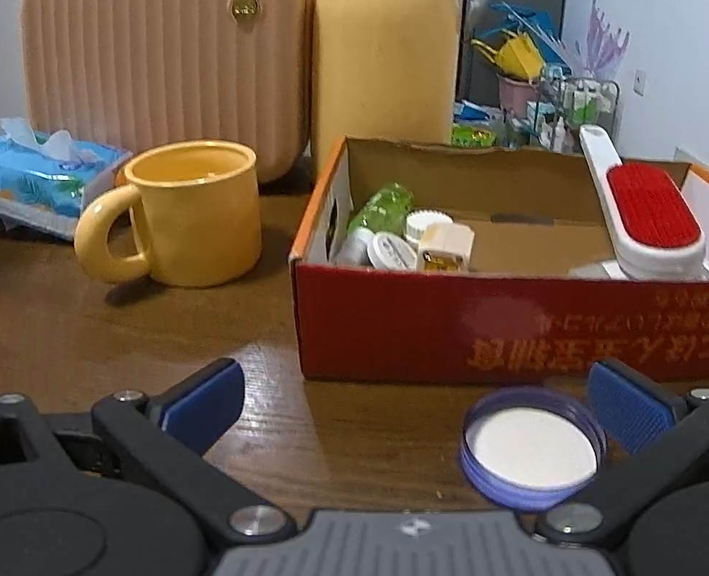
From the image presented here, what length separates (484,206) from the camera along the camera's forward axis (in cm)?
45.9

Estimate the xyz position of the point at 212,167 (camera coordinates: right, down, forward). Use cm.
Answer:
(-11.3, -9.2, 40.7)

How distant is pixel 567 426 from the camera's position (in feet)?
0.801

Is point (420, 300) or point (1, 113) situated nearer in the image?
point (420, 300)

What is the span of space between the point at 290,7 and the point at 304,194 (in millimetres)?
176

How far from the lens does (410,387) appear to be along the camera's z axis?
281 millimetres

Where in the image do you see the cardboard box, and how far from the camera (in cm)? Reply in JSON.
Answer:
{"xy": [557, 326], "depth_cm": 25.4}

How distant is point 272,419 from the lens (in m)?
0.261

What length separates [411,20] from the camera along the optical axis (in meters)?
0.421

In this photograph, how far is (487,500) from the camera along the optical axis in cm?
21.7

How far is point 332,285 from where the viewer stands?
251 millimetres

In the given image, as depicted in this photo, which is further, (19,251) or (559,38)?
(559,38)

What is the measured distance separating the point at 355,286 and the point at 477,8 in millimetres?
338

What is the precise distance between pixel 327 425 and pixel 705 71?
147.5 cm

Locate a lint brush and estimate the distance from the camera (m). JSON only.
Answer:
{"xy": [644, 203], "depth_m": 0.297}

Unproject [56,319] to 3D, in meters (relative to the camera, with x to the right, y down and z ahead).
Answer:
(-0.201, 0.025, 0.324)

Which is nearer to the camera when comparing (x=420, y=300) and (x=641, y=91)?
(x=420, y=300)

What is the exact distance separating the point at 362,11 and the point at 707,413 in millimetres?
427

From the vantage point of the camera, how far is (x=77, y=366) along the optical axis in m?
0.285
